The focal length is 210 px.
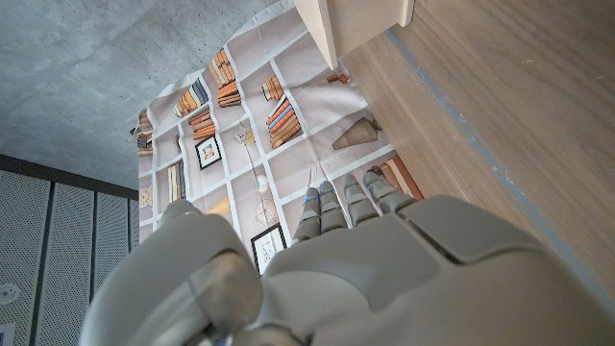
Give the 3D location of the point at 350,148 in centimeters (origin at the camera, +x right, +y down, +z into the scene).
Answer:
(13.1, -7.6, 59.0)

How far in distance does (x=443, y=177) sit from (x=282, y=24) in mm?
789

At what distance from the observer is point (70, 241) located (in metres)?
1.13

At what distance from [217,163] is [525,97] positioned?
2.439 feet

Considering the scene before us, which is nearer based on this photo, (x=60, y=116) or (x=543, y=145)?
(x=543, y=145)

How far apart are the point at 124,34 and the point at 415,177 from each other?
113.5 centimetres

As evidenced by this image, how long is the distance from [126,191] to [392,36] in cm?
184.7

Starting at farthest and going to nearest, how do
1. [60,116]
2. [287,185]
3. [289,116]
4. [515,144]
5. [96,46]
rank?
1. [60,116]
2. [96,46]
3. [289,116]
4. [287,185]
5. [515,144]

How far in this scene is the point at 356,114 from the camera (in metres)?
0.62

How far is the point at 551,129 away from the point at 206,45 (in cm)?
114.6

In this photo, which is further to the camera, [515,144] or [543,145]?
[515,144]

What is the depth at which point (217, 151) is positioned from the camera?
2.510 feet

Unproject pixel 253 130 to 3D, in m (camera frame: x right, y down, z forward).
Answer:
(-0.171, -0.153, 0.736)

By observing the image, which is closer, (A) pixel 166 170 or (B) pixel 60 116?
(A) pixel 166 170

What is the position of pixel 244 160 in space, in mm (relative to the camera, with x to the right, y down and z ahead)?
(-192, -54, 705)

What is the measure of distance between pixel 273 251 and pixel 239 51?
730 millimetres

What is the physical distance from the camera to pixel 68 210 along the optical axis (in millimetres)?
1173

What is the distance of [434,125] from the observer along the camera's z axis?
325 mm

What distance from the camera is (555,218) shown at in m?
0.20

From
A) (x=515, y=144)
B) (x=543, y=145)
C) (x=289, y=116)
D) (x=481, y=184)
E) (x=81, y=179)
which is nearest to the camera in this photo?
(x=543, y=145)

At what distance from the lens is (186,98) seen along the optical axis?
2.969ft

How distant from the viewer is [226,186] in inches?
27.39

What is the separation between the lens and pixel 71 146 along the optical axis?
112.9 centimetres
